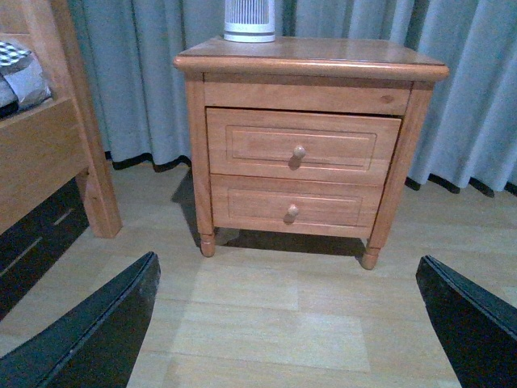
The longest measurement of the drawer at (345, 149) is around 35.4cm.
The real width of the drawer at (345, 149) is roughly 13.3cm.
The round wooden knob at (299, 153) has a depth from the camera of 63.1cm.
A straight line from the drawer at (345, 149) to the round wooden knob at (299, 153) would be 8.9cm long.
